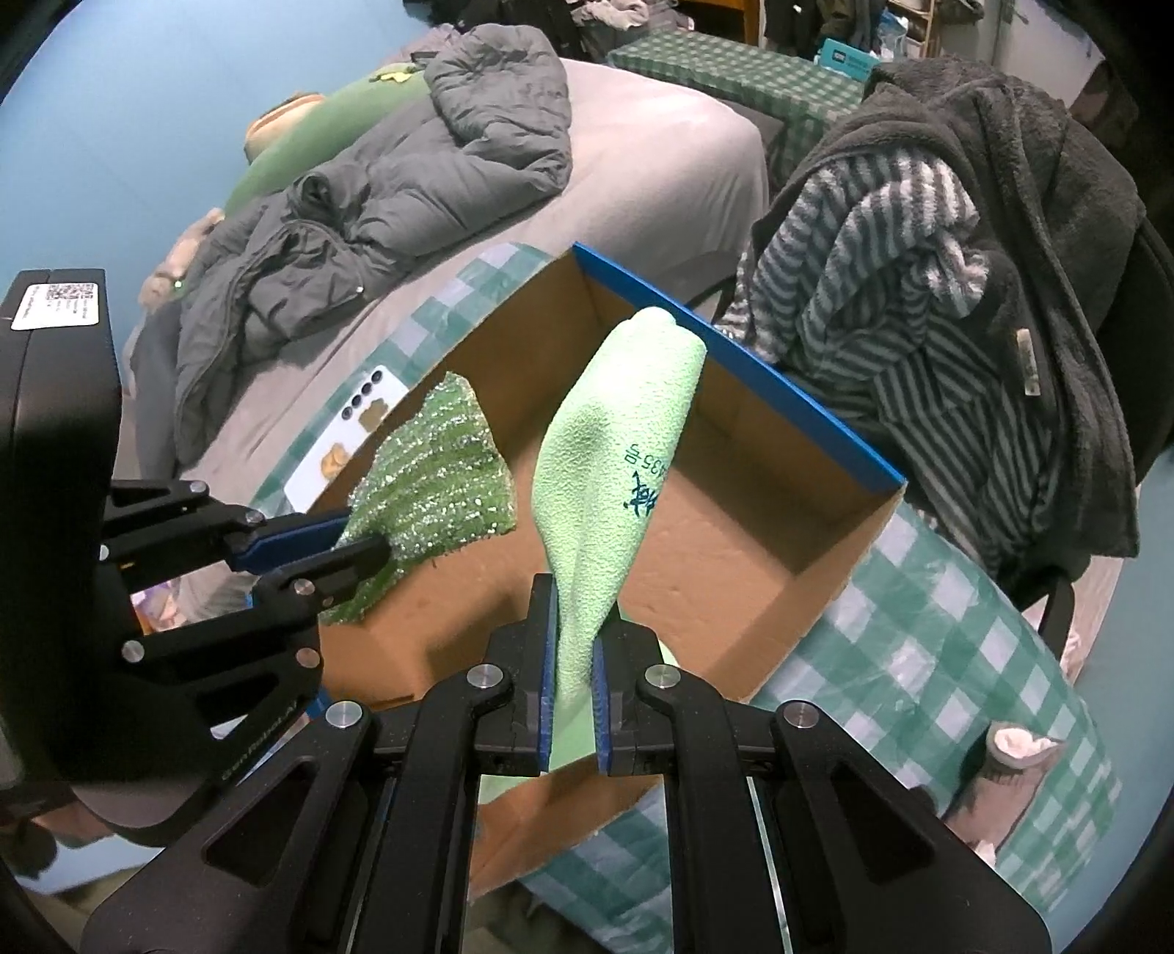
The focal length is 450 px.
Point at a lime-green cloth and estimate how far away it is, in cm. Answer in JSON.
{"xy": [609, 445], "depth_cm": 11.0}
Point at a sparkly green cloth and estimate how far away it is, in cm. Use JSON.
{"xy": [438, 485], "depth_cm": 16.3}
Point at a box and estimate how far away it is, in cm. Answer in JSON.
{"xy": [772, 501], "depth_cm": 27.8}
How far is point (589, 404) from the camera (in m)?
0.113
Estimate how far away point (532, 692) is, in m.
0.079
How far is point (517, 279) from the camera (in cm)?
39.2
